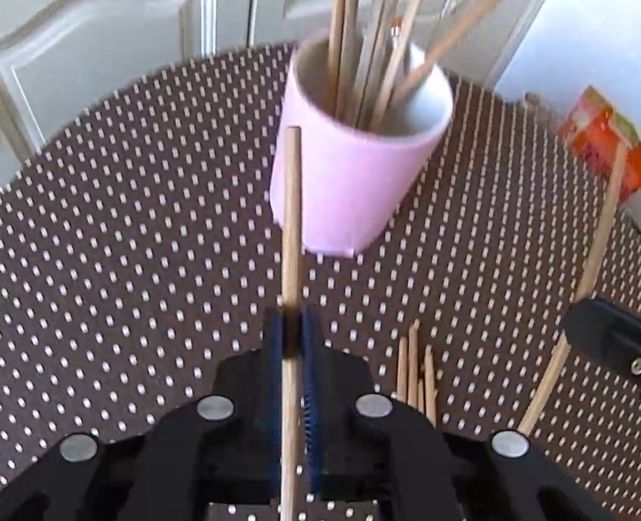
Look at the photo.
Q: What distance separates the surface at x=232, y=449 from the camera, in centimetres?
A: 7.4
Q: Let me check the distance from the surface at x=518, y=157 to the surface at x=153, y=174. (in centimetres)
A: 29.0
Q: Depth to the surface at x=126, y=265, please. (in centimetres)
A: 24.1
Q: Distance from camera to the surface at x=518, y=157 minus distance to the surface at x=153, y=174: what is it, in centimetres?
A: 7.1
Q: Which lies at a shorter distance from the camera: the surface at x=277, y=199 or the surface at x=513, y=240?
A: surface at x=277, y=199
